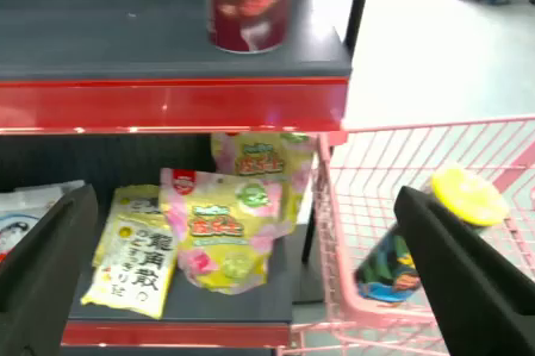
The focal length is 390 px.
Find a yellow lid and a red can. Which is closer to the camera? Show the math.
Yellow lid: at (471, 198), depth ≈ 35.9 cm
Red can: at (246, 19), depth ≈ 29.2 cm
Compare the depths: 29.2 < 35.9
Closer: red can
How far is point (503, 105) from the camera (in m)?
1.89
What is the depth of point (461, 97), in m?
1.94
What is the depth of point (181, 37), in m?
0.34
